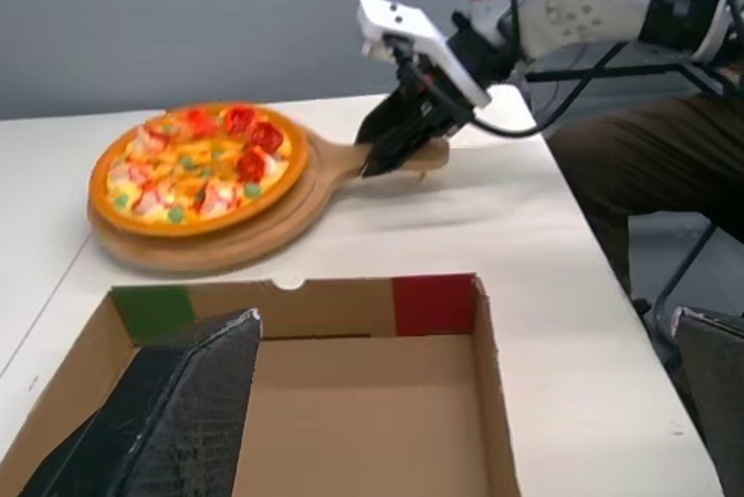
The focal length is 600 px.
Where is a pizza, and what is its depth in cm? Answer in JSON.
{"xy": [194, 167], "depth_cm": 46.3}
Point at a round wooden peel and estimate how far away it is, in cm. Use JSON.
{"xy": [236, 246], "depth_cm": 41.4}
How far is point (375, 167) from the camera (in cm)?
46.0
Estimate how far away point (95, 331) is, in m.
0.33
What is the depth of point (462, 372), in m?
0.34
